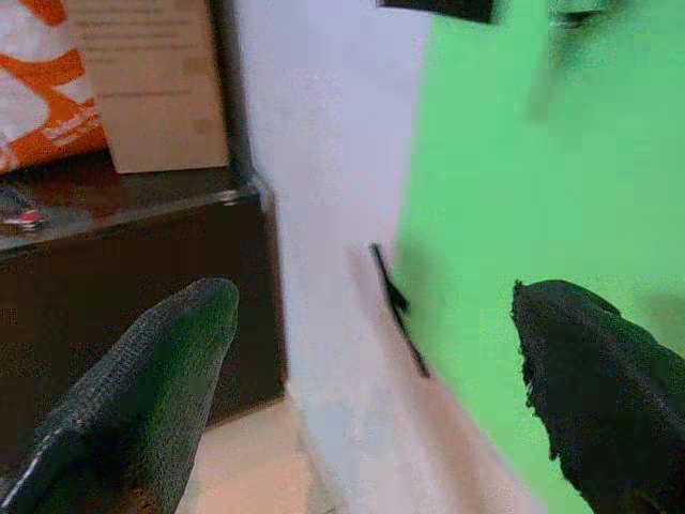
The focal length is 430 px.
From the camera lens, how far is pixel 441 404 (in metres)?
0.342

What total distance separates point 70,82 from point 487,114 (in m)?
0.637

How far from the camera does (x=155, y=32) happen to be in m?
0.552

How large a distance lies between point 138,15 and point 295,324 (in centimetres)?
50.0

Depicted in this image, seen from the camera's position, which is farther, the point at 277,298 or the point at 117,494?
the point at 277,298

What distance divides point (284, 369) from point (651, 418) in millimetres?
853

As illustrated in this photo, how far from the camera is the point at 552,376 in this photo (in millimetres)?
86

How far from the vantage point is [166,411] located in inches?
2.55

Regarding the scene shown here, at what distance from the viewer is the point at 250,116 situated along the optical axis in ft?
2.106

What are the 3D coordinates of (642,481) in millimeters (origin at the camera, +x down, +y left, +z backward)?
(33, -43, -62)

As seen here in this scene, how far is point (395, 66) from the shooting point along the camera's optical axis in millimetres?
279

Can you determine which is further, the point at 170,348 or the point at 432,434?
the point at 432,434

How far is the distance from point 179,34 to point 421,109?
437mm

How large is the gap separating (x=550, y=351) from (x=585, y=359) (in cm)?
1.1

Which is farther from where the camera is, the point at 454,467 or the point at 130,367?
the point at 454,467

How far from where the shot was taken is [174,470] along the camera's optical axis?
69mm

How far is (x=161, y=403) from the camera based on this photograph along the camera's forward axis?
0.207 ft

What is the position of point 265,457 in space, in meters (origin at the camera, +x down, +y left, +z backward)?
(0.399, 0.148, -0.838)

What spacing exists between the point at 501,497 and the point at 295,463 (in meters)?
0.616

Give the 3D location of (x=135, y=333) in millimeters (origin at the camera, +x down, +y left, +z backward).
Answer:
(13, 34, -71)

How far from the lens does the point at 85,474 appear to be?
5.3 cm

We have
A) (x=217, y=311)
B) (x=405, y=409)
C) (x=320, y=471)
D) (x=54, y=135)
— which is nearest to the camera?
(x=217, y=311)

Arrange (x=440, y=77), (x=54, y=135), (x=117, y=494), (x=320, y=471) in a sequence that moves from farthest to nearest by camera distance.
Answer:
(x=320, y=471)
(x=54, y=135)
(x=440, y=77)
(x=117, y=494)
